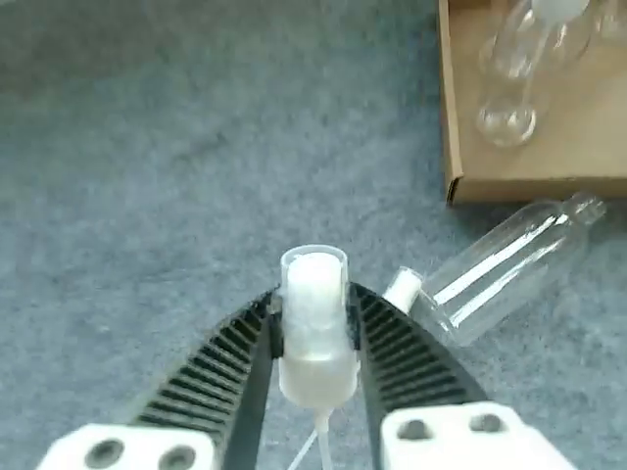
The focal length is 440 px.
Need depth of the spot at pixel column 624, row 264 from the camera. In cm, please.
25.9 cm
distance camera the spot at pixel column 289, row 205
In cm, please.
30.9 cm
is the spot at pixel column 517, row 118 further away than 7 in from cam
yes
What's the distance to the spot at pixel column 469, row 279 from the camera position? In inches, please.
10.3 in
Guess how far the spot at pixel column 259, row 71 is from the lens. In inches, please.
13.5 in
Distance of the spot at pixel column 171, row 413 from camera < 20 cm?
yes
